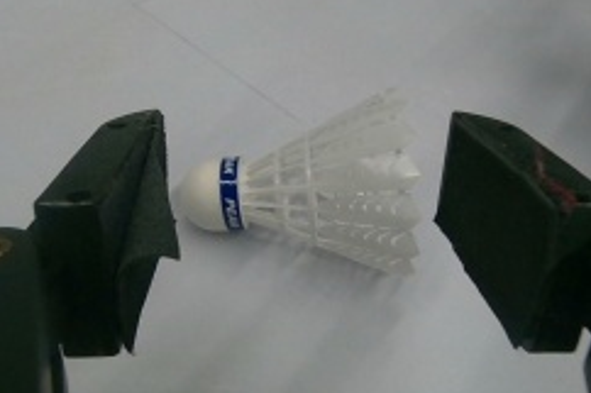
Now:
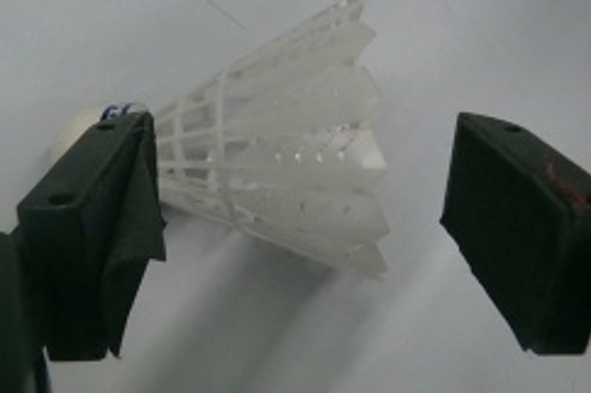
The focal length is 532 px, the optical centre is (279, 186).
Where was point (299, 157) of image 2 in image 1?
[361, 173]
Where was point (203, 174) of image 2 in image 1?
[294, 191]
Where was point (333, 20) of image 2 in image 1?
[378, 98]
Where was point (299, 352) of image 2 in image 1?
[351, 344]
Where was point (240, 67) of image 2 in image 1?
[316, 127]
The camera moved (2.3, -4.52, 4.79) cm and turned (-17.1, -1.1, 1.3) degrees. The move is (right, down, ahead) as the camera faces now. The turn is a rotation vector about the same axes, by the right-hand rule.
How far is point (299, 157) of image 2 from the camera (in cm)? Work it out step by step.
In image 1: (361, 173)
Lens distortion: small
Corrected for the turn = (361, 173) rotated by (17.1, 1.1, -1.3) degrees = (374, 6)
Parallax in y = 6 − 157 = -151 px
Pixels from centre = 6 − 186 = -180 px
Depth = (focal length × move down − pixels from centre × move ahead) ÷ parallax = (532 × (-4.52) − (-180) × 4.79) ÷ (-151) = (-2404.64 − (-862.2)) ÷ (-151) = -1542.44 ÷ (-151) = 10.2 cm
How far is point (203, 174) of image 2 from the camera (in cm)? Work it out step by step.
In image 1: (294, 191)
Lens distortion: small
Corrected for the turn = (294, 191) rotated by (17.1, 1.1, -1.3) degrees = (303, 27)
Parallax in y = 27 − 174 = -147 px
Pixels from centre = 27 − 186 = -159 px
Depth = (focal length × move down − pixels from centre × move ahead) ÷ parallax = (532 × (-4.52) − (-159) × 4.79) ÷ (-147) = (-2404.64 − (-761.61)) ÷ (-147) = -1643.03 ÷ (-147) = 11.2 cm
